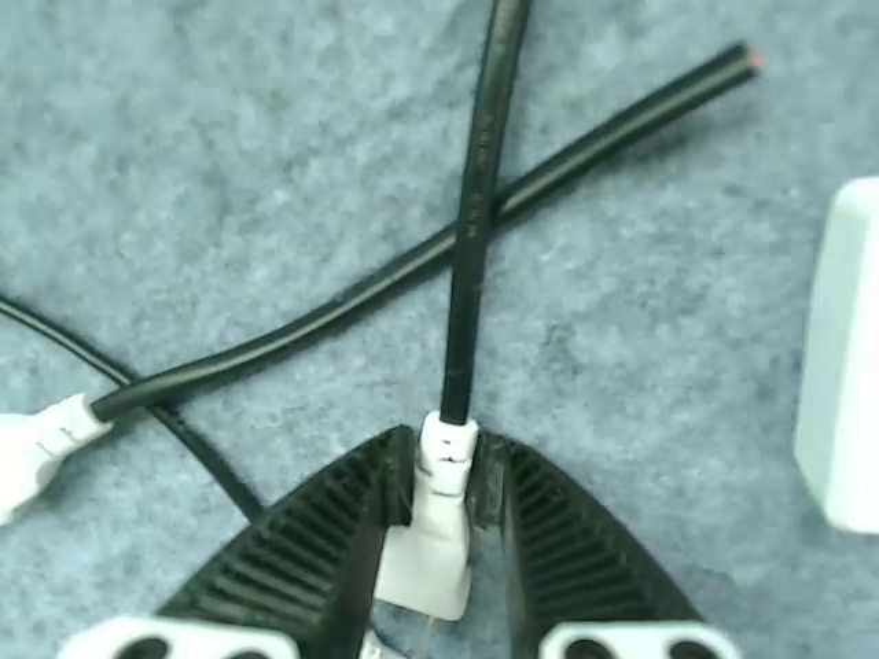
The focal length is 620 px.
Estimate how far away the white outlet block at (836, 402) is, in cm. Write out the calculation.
Physical size ≈ 5.4 cm
Endpoints: (836, 194), (836, 526)
Size in the image = 526 - 194 = 332 px
Depth = focal length · physical size / size in the image = 620 · 5.4 / 332 = 10.1 cm
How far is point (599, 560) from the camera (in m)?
0.09
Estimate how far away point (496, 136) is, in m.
0.10
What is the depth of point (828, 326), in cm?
9.9
